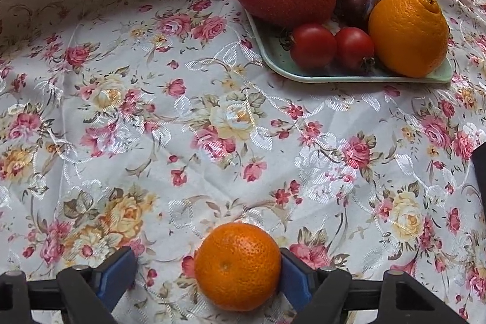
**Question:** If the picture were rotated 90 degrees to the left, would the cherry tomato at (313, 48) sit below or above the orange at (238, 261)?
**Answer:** Above

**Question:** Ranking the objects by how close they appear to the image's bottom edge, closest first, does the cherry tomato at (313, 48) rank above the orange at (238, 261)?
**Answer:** No

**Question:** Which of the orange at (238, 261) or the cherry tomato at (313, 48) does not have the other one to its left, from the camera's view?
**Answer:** The orange

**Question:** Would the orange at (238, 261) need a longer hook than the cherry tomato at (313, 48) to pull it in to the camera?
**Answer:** No

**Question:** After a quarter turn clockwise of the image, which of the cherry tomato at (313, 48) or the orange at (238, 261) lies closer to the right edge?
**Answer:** The cherry tomato

